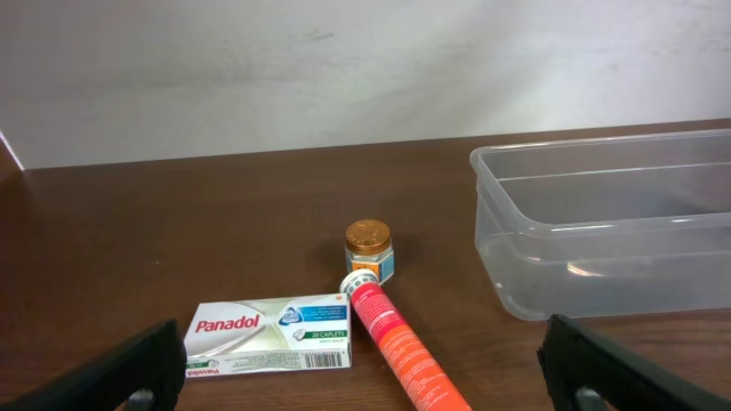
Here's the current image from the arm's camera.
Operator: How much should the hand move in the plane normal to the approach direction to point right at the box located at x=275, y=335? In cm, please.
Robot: 6.3 cm to the left; 12.7 cm down.
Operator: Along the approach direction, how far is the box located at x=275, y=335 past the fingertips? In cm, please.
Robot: Approximately 12.7 cm.
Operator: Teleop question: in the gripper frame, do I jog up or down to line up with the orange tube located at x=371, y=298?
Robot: Down.
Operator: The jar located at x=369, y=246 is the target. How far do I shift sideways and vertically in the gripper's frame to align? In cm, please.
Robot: 0.4 cm to the right; 9.6 cm down.
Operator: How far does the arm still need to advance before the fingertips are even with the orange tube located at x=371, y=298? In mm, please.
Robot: Approximately 155 mm.
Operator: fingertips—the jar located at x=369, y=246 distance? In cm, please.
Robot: Approximately 22.0 cm.
